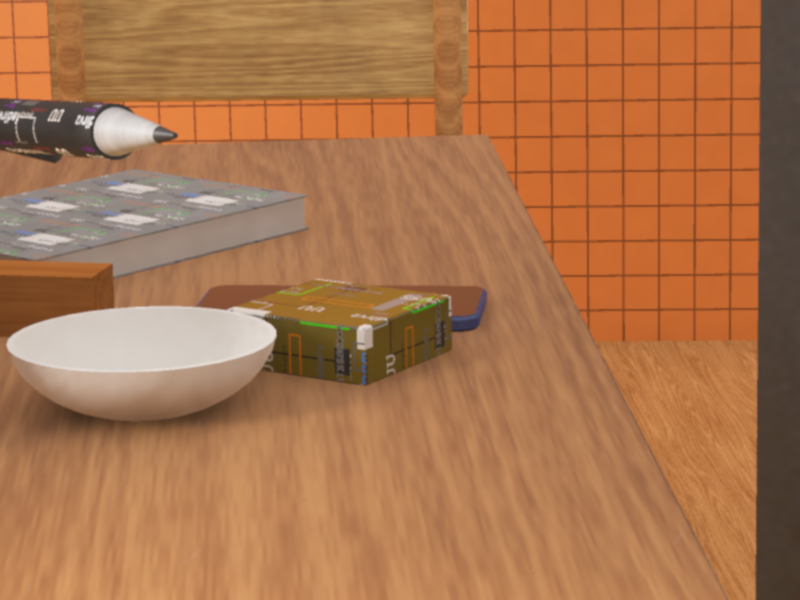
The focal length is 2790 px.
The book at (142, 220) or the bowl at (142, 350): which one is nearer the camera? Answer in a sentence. The bowl is closer.
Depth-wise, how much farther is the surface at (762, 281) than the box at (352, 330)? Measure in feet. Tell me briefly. 2.3 feet farther.
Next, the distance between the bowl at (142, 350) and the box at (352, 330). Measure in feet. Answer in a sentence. I'd say 0.3 feet.
